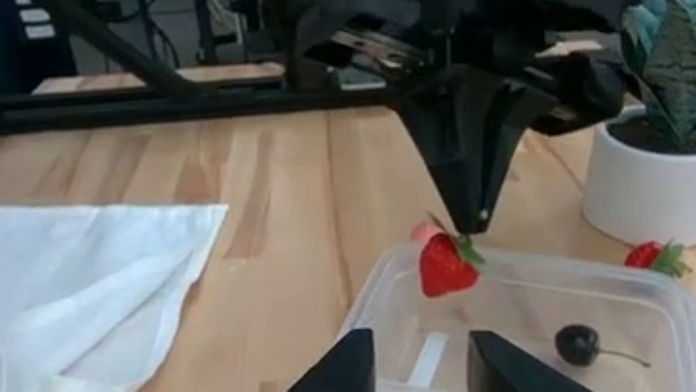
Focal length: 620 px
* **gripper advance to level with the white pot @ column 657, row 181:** 0.322 m.
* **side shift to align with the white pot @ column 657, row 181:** Right 0.183 m.
